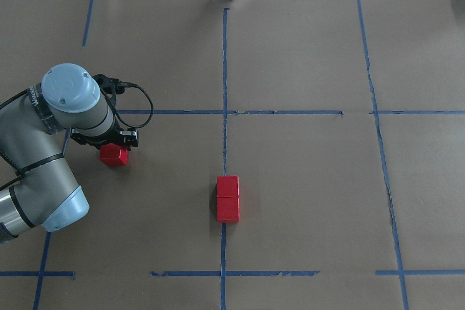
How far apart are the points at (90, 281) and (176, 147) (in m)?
0.359
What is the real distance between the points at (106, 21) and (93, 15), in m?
0.045
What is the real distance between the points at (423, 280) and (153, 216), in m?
0.625
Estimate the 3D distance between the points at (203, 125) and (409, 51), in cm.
62.3
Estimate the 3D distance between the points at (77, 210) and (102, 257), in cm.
25.9
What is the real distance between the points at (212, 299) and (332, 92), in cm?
60.4
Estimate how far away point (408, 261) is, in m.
0.768
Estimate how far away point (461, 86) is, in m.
0.933
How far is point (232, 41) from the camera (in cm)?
97.7
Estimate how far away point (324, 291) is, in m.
0.744
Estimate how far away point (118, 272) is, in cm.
75.8
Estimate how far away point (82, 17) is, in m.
0.998
